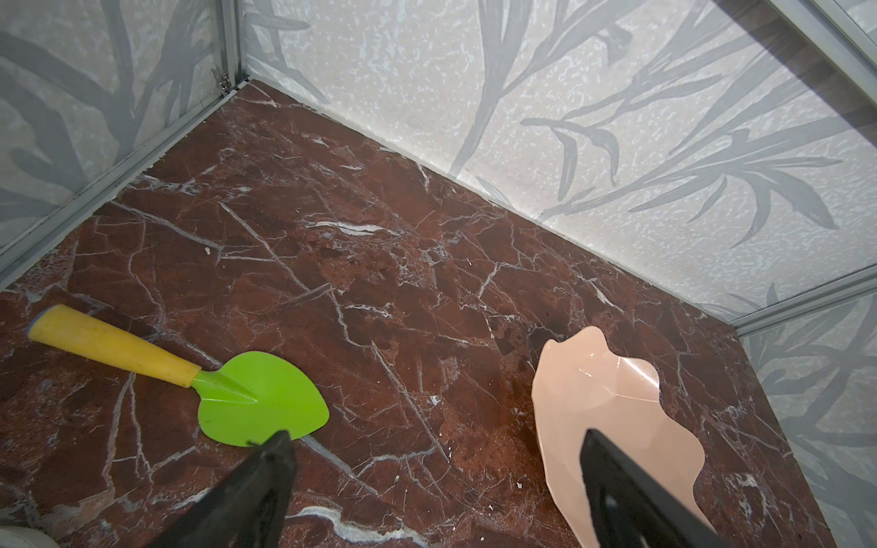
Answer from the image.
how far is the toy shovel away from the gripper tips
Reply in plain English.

Measured at the fingertips, my distance to the toy shovel is 9.4 inches.

